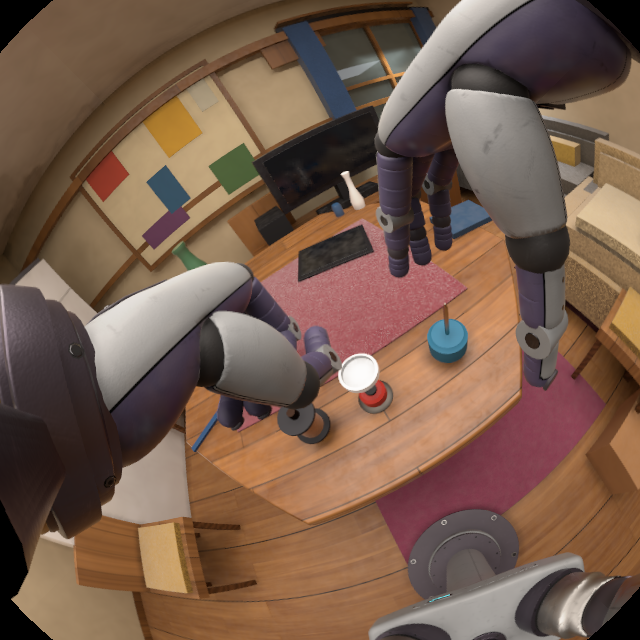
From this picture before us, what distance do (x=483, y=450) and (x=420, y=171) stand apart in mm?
1351

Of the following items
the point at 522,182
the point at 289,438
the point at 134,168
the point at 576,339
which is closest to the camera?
the point at 522,182

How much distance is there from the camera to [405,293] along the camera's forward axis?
80.0 cm

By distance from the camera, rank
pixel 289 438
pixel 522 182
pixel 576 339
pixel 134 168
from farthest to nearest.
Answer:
pixel 134 168 → pixel 576 339 → pixel 289 438 → pixel 522 182

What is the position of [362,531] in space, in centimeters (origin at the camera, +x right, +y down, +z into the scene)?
(22.0, 109.4, 96.4)

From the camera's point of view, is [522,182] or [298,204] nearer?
[522,182]

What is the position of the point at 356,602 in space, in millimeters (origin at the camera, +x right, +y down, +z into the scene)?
(186, 1438, 677)

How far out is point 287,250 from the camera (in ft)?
4.556

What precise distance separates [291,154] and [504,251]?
1482mm

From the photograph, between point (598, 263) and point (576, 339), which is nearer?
point (598, 263)

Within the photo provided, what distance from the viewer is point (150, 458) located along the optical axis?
1.411m

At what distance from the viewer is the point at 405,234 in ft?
0.475

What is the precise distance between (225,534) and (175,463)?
75.1cm

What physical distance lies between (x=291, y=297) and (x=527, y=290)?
3.356 ft

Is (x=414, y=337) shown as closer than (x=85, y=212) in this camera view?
Yes

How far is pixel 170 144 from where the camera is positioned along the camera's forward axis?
1.532 m

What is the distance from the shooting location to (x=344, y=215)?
53.85 inches

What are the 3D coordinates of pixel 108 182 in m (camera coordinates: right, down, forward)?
(-1.931, -1.255, 1.465)

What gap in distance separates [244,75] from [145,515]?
11.728 feet

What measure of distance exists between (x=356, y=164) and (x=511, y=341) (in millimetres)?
1715

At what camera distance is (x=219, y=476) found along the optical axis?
1.518m

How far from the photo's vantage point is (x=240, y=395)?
87 mm

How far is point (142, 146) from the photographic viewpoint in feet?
4.699
